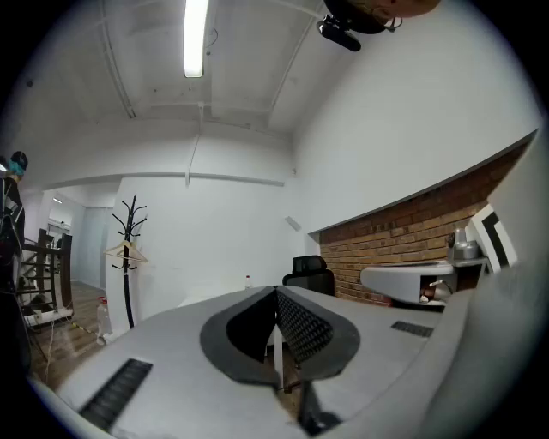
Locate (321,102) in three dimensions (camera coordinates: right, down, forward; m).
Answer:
(0.604, -1.541, 1.320)

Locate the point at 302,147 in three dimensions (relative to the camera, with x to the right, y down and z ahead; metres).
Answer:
(0.404, -1.081, 1.788)

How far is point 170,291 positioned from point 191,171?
57.87 inches

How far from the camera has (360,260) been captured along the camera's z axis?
98.6 cm

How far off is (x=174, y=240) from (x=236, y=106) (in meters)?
2.04

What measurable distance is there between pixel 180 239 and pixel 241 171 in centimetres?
115.2

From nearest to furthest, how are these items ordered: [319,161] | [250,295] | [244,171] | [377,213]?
[250,295] < [377,213] < [319,161] < [244,171]

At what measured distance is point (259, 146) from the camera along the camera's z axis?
1.91 m

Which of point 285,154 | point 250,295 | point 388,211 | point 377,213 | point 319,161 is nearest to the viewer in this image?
point 250,295

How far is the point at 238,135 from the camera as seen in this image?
1.86m

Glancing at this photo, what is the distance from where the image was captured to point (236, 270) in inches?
54.16

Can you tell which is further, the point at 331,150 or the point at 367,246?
the point at 331,150

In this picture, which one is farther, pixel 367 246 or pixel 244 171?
pixel 244 171

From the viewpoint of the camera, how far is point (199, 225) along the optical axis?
1.39 m

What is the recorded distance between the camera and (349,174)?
1010 mm

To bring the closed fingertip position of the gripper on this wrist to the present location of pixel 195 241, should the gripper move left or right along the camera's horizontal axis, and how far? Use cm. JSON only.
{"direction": "left", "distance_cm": 92.5}

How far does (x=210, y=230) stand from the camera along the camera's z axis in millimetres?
1420

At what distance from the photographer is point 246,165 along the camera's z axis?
5.713 feet

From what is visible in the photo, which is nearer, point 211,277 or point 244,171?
point 211,277

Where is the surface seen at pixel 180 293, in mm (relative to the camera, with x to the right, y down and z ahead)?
(-1040, 825, 1114)

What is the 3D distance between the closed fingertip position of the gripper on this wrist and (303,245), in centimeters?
151.3

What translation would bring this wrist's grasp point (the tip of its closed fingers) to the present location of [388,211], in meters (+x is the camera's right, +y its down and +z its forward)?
(0.837, -0.108, 0.684)

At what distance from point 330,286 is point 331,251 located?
15.09 inches

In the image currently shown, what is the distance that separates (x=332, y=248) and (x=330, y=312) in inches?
57.38

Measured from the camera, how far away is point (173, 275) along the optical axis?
1.15m

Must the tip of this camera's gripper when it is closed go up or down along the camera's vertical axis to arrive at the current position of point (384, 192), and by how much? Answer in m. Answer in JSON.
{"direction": "up", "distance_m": 0.232}

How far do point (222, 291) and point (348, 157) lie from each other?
1.86 m
